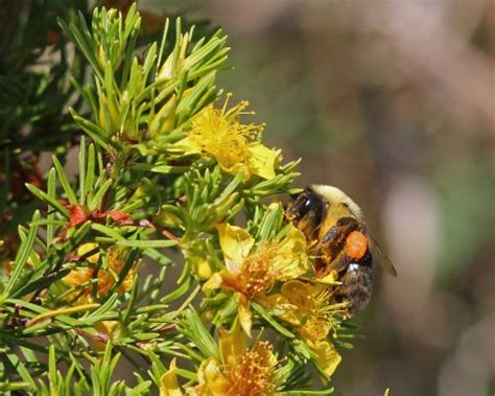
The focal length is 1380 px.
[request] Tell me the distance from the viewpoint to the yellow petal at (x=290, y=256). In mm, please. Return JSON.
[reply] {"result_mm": 163}
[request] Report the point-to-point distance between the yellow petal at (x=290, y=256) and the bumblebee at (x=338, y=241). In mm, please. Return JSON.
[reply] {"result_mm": 29}
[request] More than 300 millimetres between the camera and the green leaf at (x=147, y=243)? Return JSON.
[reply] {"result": false}
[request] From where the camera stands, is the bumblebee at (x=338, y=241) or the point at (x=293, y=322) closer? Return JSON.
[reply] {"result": "point at (x=293, y=322)"}
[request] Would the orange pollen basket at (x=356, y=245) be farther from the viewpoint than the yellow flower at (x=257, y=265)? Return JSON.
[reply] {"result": true}
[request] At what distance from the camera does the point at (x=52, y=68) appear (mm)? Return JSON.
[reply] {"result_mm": 200}
